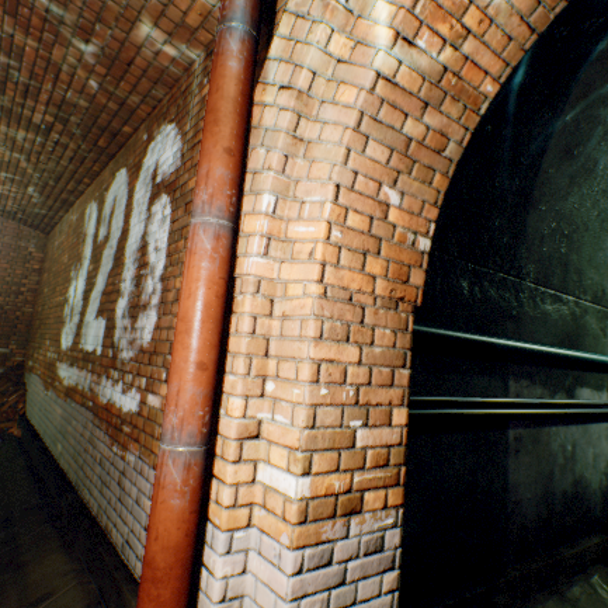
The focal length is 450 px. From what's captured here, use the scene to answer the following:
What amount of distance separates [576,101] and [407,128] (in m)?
2.09

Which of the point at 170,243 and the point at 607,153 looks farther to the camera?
the point at 607,153

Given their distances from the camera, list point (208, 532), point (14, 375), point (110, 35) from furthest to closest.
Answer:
1. point (14, 375)
2. point (110, 35)
3. point (208, 532)

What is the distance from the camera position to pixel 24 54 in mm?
4193

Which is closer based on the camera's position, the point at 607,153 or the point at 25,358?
the point at 607,153

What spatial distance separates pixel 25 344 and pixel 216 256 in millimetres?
10229

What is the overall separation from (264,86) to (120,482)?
3016 millimetres

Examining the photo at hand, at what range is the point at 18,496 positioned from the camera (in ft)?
17.2

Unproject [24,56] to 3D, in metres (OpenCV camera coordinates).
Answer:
(-2.61, -2.32, 4.23)

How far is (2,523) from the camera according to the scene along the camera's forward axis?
4.71m

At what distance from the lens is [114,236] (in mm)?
5060

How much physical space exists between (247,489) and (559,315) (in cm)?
390

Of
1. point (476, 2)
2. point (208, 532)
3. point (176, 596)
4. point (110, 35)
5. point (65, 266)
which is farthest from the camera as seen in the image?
point (65, 266)

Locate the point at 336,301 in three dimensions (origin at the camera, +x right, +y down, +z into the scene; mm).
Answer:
(149, -16, 2022)

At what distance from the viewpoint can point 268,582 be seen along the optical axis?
6.30ft

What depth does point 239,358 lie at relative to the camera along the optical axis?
2.08 meters

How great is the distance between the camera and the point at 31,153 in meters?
6.40

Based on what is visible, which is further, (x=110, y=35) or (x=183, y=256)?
(x=110, y=35)

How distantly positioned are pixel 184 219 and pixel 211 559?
2.18 m

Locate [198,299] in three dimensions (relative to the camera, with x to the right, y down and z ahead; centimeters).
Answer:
(-46, -2, 202)

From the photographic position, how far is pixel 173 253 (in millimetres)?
3360

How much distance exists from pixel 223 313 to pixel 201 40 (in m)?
2.47

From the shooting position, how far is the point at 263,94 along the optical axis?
221 cm
